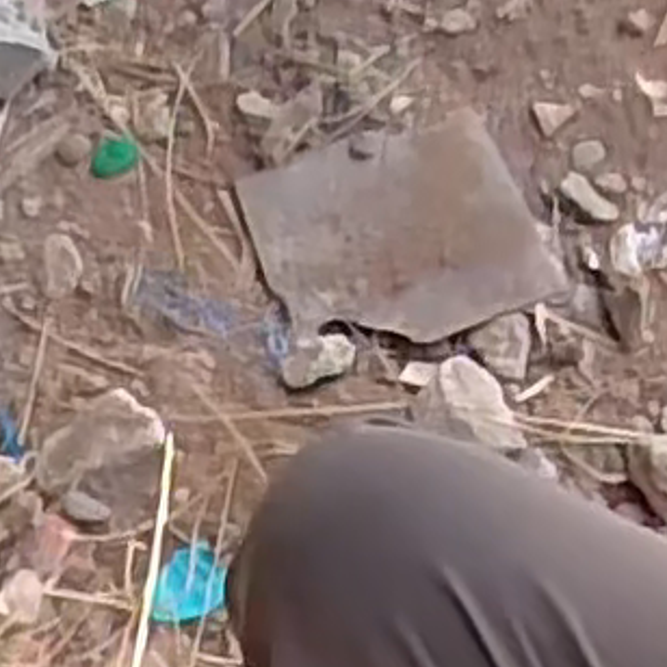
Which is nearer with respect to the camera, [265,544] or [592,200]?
[265,544]

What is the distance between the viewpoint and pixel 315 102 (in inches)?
46.02

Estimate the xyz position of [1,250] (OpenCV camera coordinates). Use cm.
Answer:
(-26.5, -6.7, 113.9)

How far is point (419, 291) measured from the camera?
108.0 cm

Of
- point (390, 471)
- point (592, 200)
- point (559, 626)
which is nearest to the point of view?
point (559, 626)

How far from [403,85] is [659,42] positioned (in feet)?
0.761

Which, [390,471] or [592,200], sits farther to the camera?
[592,200]

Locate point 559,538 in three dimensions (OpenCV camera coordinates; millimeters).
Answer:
(77, 70, 485)

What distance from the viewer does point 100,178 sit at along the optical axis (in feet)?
3.858

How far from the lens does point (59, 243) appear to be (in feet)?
3.753

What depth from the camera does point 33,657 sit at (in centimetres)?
93.9

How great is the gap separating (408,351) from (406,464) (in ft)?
1.879

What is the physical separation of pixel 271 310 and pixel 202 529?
0.195m

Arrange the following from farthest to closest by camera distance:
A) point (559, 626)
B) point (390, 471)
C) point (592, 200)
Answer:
point (592, 200), point (390, 471), point (559, 626)

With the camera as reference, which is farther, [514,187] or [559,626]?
[514,187]

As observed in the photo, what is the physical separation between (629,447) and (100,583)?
0.372m

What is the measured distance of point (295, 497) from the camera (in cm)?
49.1

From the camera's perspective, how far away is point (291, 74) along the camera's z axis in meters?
1.214

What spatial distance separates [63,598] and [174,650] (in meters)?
0.080

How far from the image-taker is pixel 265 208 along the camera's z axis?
45.33 inches

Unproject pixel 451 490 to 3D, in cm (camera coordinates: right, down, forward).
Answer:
(4.1, 5.4, 48.7)

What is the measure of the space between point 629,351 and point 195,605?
1.176 ft

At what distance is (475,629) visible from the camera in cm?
44.6
